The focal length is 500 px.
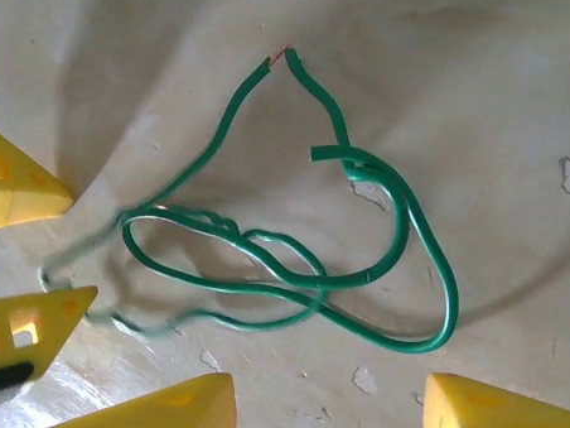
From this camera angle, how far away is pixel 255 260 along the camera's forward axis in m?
0.153

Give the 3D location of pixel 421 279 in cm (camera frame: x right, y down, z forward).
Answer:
(3.6, 1.7, 12.7)

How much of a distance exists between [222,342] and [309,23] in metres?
0.102

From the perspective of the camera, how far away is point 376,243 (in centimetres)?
13.2

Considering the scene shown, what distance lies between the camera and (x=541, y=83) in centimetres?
10.6

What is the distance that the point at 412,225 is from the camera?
4.96 inches

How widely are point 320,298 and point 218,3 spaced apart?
0.091 meters

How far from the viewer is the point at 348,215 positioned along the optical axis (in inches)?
5.32

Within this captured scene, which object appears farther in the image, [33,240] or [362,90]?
[33,240]

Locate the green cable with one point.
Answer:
[302,275]

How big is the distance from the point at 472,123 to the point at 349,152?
0.033 metres

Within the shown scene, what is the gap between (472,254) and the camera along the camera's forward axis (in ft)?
0.392

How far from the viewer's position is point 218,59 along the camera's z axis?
0.488 feet

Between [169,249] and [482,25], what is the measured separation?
0.383 feet

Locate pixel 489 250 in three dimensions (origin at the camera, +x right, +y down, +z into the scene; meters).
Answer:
(0.050, 0.009, 0.117)

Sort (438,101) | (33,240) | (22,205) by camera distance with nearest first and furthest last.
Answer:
1. (438,101)
2. (22,205)
3. (33,240)

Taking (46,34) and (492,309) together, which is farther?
(46,34)

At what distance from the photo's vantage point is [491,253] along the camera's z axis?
0.385ft
